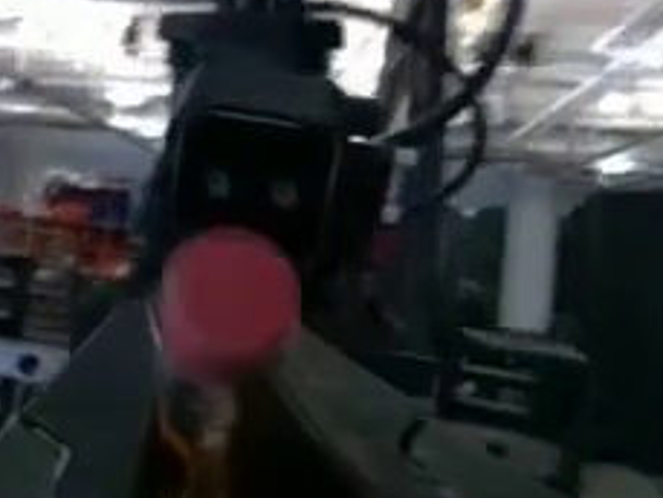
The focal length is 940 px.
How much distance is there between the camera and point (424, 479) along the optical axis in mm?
69

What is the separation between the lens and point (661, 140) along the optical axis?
5.107 m

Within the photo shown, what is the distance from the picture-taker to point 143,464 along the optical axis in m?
0.069

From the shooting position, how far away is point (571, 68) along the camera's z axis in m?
4.963

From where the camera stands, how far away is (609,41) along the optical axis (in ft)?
16.281

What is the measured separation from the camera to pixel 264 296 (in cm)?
8.0

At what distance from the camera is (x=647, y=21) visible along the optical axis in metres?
5.012

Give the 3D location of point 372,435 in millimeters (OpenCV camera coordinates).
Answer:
(3, 14, 75)

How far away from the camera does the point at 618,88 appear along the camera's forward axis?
5.029 m

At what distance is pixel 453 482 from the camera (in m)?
0.069
